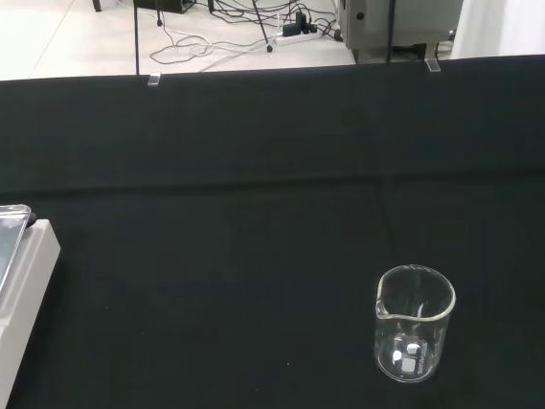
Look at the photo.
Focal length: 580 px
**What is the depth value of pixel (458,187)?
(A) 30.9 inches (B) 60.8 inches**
(A)

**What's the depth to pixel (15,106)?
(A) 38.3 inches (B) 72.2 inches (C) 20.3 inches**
(A)

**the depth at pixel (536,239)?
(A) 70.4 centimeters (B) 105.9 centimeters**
(A)

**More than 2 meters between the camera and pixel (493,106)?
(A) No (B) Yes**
(A)

